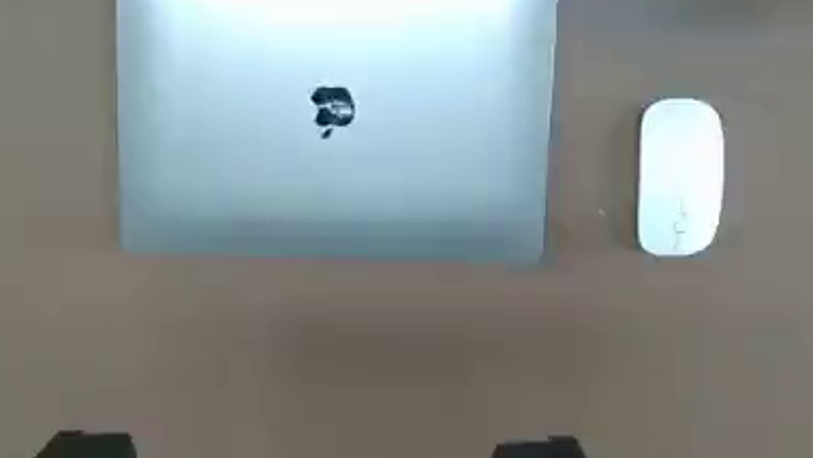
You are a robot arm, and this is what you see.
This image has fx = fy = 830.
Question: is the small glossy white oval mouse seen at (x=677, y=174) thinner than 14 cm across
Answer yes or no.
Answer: yes

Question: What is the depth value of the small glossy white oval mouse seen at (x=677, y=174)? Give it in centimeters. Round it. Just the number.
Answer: 58

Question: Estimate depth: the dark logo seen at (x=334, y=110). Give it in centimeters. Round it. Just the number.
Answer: 58

